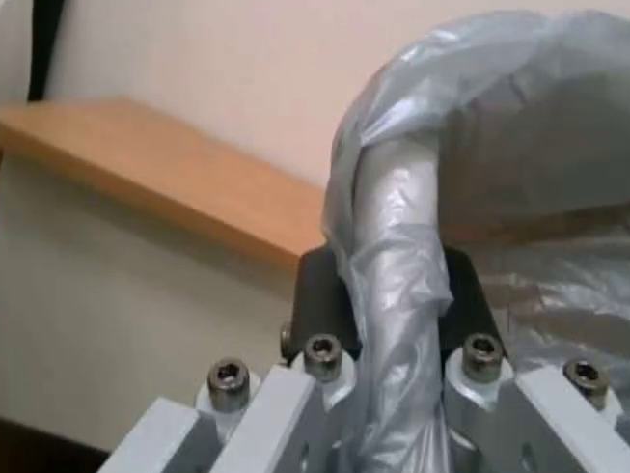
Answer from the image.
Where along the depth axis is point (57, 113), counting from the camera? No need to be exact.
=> about 37 centimeters
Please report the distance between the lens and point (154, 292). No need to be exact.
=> about 33 centimeters
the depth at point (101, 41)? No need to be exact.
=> about 60 centimeters
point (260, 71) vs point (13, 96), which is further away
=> point (260, 71)
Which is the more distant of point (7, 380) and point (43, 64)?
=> point (43, 64)
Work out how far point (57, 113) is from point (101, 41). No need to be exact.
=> about 26 centimeters
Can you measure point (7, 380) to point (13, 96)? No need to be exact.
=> about 25 centimeters
